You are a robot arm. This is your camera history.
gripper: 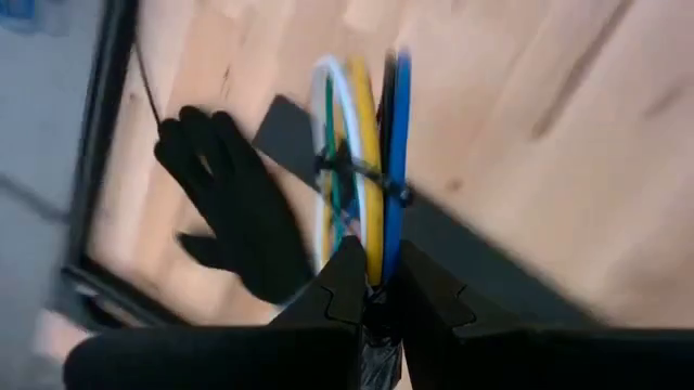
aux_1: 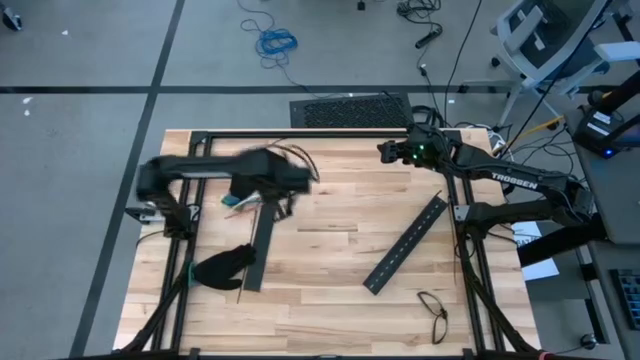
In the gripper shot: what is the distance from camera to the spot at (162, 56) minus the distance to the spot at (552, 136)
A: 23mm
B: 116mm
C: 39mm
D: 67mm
D
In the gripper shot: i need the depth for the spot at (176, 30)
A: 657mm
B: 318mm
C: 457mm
B
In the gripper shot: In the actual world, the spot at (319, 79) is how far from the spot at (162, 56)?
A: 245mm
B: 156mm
B
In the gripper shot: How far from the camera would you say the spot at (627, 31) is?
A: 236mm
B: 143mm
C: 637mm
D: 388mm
A
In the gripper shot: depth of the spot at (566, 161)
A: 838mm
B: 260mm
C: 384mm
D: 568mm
B
